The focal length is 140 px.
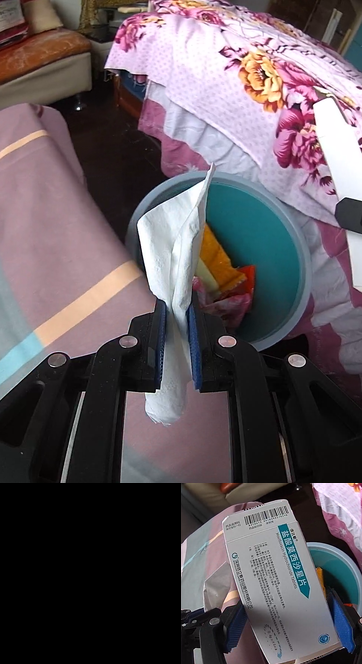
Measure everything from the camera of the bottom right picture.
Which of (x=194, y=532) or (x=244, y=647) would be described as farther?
(x=194, y=532)

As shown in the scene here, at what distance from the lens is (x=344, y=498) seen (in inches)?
11.15

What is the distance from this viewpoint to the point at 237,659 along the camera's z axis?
0.209 metres

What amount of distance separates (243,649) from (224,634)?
0.558ft

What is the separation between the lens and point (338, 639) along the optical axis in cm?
9.1

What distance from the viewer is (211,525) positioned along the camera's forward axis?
17.59 inches

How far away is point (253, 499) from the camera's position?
1.048 meters

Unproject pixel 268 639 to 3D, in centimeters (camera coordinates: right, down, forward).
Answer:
(-0.3, 5.1, 10.2)

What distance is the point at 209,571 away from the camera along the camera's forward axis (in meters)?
0.334

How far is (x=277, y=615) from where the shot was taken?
0.331 feet

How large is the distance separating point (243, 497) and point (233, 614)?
1.143 meters

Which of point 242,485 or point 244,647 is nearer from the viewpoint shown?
point 244,647

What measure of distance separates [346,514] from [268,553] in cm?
37.4

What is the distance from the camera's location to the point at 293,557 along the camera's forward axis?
102 mm

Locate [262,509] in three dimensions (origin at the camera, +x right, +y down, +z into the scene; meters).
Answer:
(-0.009, -0.053, 0.107)

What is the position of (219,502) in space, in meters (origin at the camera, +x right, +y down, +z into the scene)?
(-0.461, -0.577, 1.012)

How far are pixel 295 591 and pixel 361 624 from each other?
0.169 feet

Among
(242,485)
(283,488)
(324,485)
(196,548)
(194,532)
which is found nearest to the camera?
(324,485)

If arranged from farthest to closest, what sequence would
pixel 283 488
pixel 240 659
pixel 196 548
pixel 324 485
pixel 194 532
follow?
pixel 283 488 → pixel 194 532 → pixel 196 548 → pixel 324 485 → pixel 240 659

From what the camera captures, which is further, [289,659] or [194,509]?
[194,509]

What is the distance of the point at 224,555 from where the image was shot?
0.329 meters

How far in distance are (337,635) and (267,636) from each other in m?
0.053

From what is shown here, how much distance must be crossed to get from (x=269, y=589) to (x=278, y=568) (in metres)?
0.016
